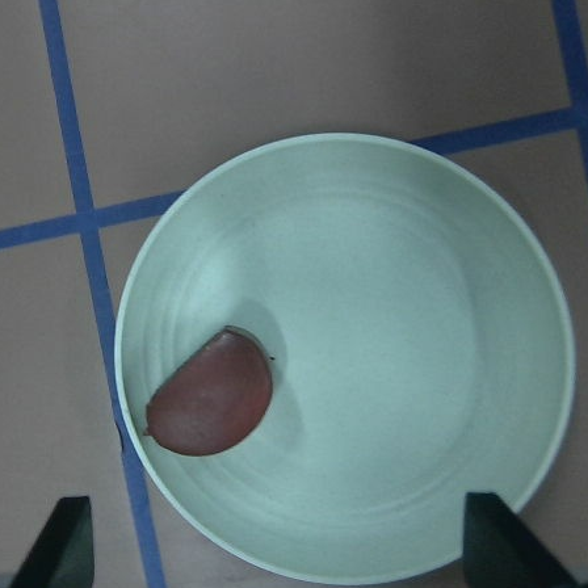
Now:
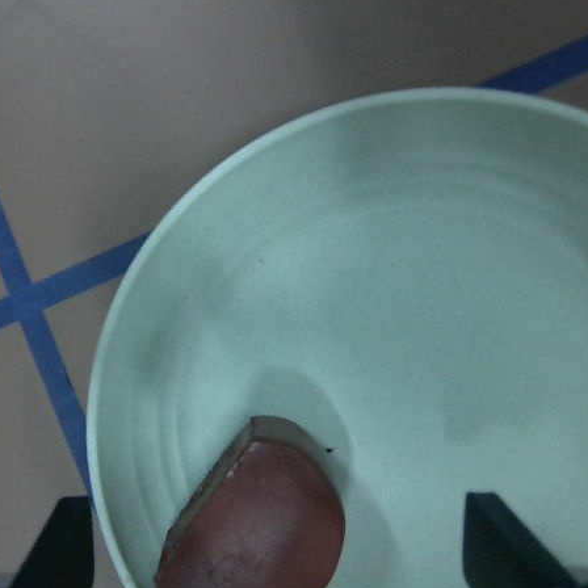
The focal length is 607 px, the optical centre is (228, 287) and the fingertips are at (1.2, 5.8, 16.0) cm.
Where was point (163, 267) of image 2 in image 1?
[188, 215]
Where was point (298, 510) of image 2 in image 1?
[245, 379]
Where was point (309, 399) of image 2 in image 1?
[266, 322]
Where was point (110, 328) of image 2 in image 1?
[148, 248]
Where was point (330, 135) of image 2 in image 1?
[313, 152]
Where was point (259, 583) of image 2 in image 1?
[212, 417]
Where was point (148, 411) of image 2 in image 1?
[158, 310]
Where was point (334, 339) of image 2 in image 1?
[289, 286]
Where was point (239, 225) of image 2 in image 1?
[243, 198]
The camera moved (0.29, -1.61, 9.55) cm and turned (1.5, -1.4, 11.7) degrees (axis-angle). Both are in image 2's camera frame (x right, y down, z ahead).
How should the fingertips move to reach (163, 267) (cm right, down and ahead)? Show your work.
Same point in image 1: (188, 215)
Lens distortion: small
With the camera's turn undone = (188, 215) rotated by (-1.5, 1.4, -11.7) degrees = (191, 239)
Disparity in x = 191 - 163 = 28 px
Pixels from centre = 191 - 228 = -37 px
Depth = (focal length * move right - pixels from centre * move ahead) / disparity = (607 * 0.29 - (-37) * 9.55) / 28 = (176.03 - (-353.35)) / 28 = 529.38 / 28 = 18.9 cm
Right of the camera = (x - centre x) * depth / focal length = (163 - 228) * 18.9 / 607 = -2.0 cm
Down from the camera = (y - centre y) * depth / focal length = (267 - 287) * 18.9 / 607 = -0.6 cm
From the fingertips = (right, down, depth) - fingertips = (-2.0, -0.6, 18.9) - (1.2, 5.8, 16.0) = (-3.2, -6.4, 2.9) cm
If I closed now, would that point be between the fingertips? no
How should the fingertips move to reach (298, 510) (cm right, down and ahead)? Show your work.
Same point in image 1: (245, 379)
Lens distortion: small
With the camera's turn undone = (245, 379) rotated by (-1.5, 1.4, -11.7) degrees = (280, 388)
Disparity in y = 388 - 510 = -122 px
Pixels from centre = 388 - 287 = 101 px
Depth = (focal length * move down - pixels from centre * move ahead) / disparity = (607 * (-1.61) - 101 * 9.55) / (-122) = (-977.27 - 964.55) / (-122) = -1941.82 / (-122) = 15.9 cm
Right of the camera = (x - centre x) * depth / focal length = (298 - 228) * 15.9 / 607 = 1.8 cm
Down from the camera = (y - centre y) * depth / focal length = (510 - 287) * 15.9 / 607 = 5.8 cm
From the fingertips = (right, down, depth) - fingertips = (1.8, 5.8, 15.9) - (1.2, 5.8, 16.0) = (0.6, 0.0, -0.1) cm
If I closed now, would that point be between the fingertips? yes
